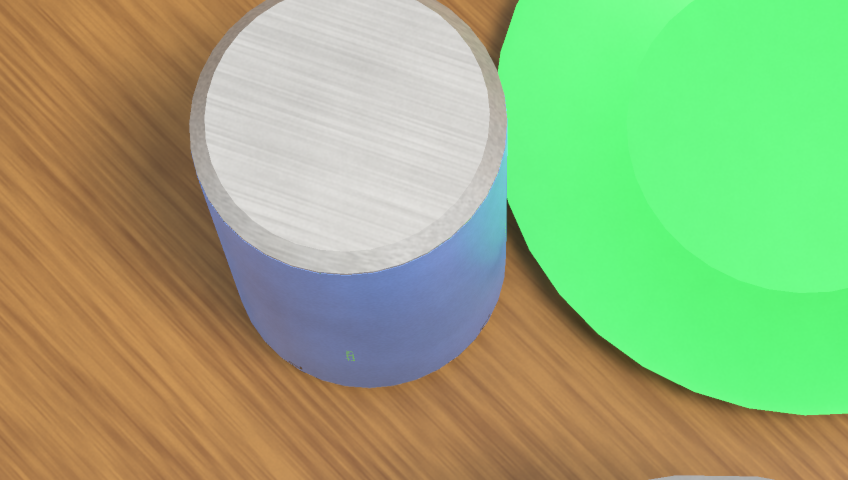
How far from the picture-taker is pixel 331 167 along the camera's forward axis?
0.536 metres

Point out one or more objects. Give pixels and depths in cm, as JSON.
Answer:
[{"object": "can", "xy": [357, 182], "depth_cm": 53.4}]

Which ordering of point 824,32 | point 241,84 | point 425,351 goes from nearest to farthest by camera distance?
point 241,84 → point 425,351 → point 824,32

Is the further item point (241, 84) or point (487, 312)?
point (487, 312)

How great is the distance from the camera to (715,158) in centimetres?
64.6

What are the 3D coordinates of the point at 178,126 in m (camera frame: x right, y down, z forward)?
(-0.069, -0.032, 0.658)

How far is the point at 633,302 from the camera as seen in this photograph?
2.049 ft

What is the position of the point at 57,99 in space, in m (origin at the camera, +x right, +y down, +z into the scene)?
(-0.104, -0.040, 0.662)

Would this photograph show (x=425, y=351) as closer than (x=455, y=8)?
Yes

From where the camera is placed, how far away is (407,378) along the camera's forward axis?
624 millimetres

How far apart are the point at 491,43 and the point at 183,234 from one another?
103 millimetres

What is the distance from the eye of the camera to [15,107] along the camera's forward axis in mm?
661

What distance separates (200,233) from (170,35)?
61 mm

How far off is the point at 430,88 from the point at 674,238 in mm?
124

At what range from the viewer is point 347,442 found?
0.628 meters

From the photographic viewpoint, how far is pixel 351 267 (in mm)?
531

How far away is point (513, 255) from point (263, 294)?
95mm

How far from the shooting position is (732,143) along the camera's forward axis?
647 mm
